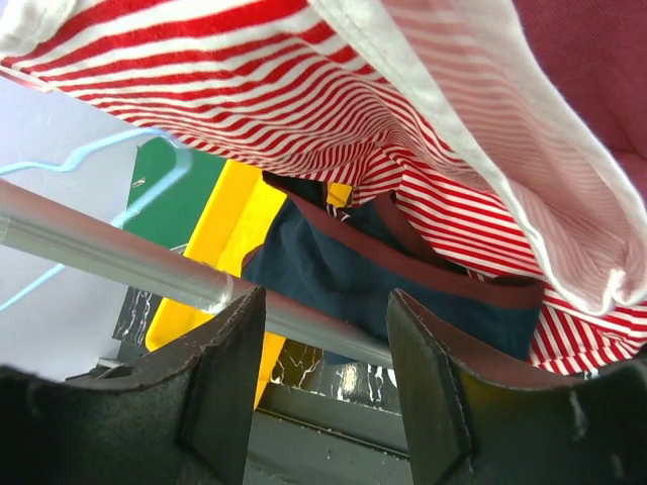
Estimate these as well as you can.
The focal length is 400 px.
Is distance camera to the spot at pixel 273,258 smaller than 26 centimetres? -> nope
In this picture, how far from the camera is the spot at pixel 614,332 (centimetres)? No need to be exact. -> about 29 centimetres
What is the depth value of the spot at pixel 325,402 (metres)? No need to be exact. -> about 0.45 metres
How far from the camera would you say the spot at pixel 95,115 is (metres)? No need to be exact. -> about 0.85 metres
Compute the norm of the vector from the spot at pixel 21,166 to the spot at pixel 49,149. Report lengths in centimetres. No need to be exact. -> about 6 centimetres
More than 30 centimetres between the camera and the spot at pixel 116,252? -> nope
